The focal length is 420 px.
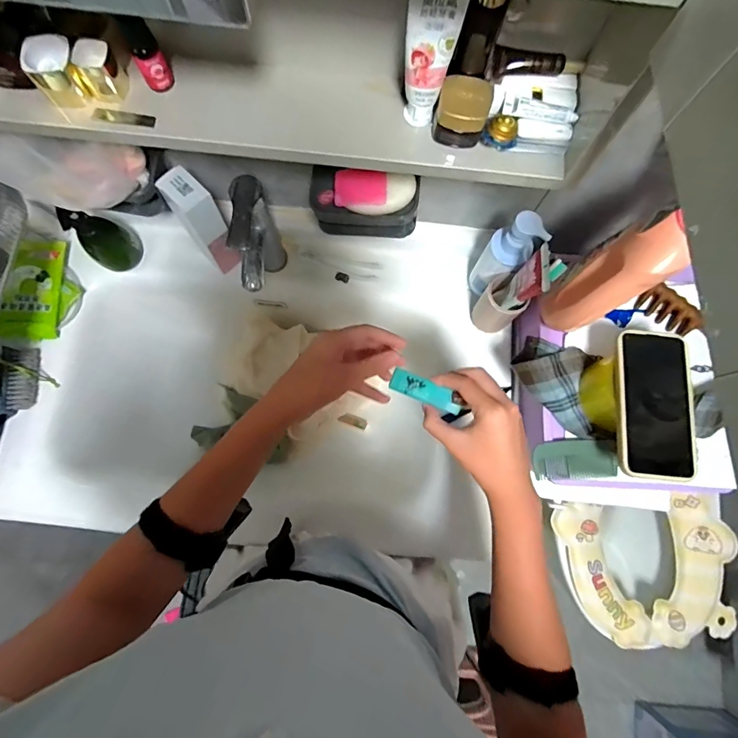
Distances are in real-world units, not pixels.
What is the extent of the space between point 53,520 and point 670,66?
0.843 meters

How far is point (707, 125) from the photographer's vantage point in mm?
223

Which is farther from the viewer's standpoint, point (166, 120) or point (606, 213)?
point (606, 213)

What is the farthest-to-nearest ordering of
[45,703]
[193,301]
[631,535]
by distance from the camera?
[631,535] > [193,301] > [45,703]

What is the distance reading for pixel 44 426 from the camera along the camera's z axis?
0.626 meters

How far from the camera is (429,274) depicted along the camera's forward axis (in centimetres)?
68.5

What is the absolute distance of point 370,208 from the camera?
1.621 ft

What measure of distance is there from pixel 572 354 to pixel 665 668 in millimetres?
1441

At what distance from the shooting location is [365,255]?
67.9cm

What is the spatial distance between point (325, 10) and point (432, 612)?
0.592 meters

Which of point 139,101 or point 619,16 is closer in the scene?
point 619,16

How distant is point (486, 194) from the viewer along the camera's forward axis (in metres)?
0.607

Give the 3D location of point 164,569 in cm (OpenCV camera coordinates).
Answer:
(-16.8, 16.5, 34.4)

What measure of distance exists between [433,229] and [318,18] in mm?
354

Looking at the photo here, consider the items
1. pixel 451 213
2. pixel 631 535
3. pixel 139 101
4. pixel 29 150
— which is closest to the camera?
pixel 139 101

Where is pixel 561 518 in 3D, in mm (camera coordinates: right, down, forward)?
(449, 348, 974)

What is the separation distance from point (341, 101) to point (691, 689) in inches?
78.19

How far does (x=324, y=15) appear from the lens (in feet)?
1.181

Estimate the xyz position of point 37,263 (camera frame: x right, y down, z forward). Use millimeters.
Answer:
(-501, -160, 633)

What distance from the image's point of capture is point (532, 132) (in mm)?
380

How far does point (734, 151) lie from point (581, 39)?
22.8cm

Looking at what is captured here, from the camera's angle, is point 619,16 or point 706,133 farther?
point 619,16

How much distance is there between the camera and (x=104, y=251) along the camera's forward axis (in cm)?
62.4
